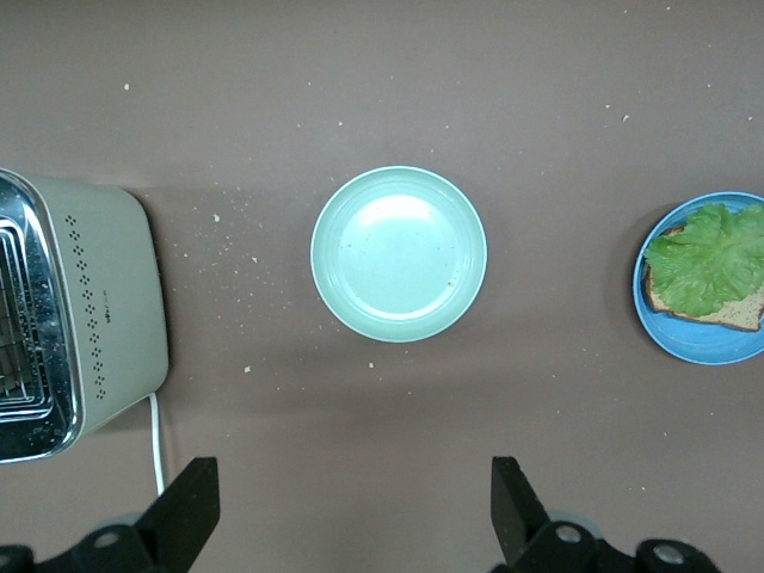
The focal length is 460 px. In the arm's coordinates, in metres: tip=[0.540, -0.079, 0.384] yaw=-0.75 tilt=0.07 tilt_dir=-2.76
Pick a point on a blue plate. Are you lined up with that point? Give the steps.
Blue plate: pixel (399, 253)
Going straight down, the gripper lands at: (387, 295)
Error right in the image ≈ 0.015 m
Error up in the image ≈ 0.048 m
Image right, in the arm's axes = (cos(yaw), sin(yaw)) = (cos(-0.75), sin(-0.75)) = (0.732, -0.682)
Image up, in the arm's axes = (-sin(yaw), cos(yaw)) = (0.682, 0.732)
Move = error right × image right + error up × image up = 0.015 × (0.732, -0.682) + 0.048 × (0.682, 0.732) = (0.044, 0.025) m
New position = tip + move = (0.540, -0.079) + (0.044, 0.025) = (0.584, -0.054) m
Length of the move = √(0.044² + 0.025²) = 0.051 m
Lined up (within 0.02 m)? 0.051 ≥ 0.02, so no
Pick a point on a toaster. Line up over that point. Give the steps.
Toaster: pixel (84, 333)
Going straight down, the gripper lands at: (387, 295)
Error right in the image ≈ -0.255 m
Error up in the image ≈ -0.004 m
Image right, in the arm's axes = (cos(yaw), sin(yaw)) = (cos(-0.75), sin(-0.75)) = (0.732, -0.682)
Image up, in the arm's axes = (-sin(yaw), cos(yaw)) = (0.682, 0.732)
Move = error right × image right + error up × image up = -0.255 × (0.732, -0.682) + (-0.004) × (0.682, 0.732) = (-0.189, 0.171) m
New position = tip + move = (0.540, -0.079) + (-0.189, 0.171) = (0.351, 0.092) m
Length of the move = √((-0.189)² + 0.171²) = 0.255 m
Lined up before moving (within 0.02 m)? 0.255 ≥ 0.02, so no
